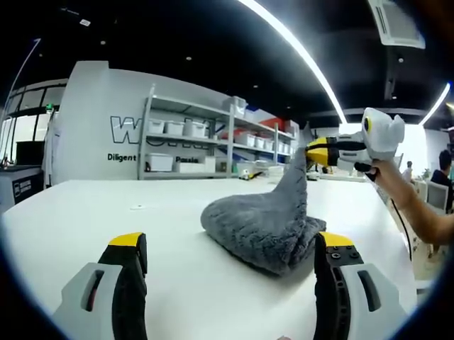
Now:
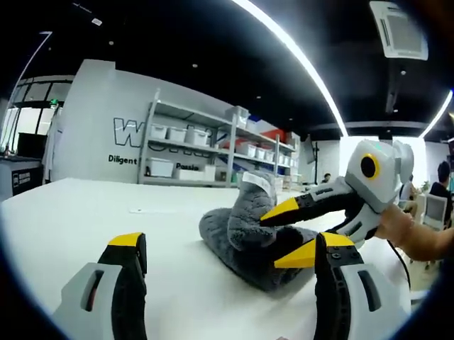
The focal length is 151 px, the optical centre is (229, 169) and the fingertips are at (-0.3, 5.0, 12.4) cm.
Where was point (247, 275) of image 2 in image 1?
[253, 262]
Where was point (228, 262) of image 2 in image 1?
[233, 250]
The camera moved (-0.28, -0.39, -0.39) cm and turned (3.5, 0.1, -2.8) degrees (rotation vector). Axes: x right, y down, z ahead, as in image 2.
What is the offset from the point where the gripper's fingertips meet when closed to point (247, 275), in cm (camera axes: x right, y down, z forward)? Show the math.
Match in image 1: (253, 262)
Lens distortion: too large to triangulate
Depth ≈ 14.8 cm
Right of the camera ≈ 2.2 cm
Down from the camera ≈ 12.8 cm
From the fingertips = (right, down, depth) - fingertips = (2.2, 12.8, 14.8) - (-0.3, 5.0, 12.4) = (2.5, 7.8, 2.4) cm
Would the fingertips close on that exact spot? no
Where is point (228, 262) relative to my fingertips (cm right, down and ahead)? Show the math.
Match in image 1: (233, 250)
Lens distortion: too large to triangulate
Depth ≈ 17.8 cm
Right of the camera ≈ -0.1 cm
Down from the camera ≈ 12.8 cm
From the fingertips = (right, down, depth) - fingertips = (-0.1, 12.8, 17.8) - (-0.3, 5.0, 12.4) = (0.2, 7.8, 5.4) cm
Would the fingertips close on that exact spot? no
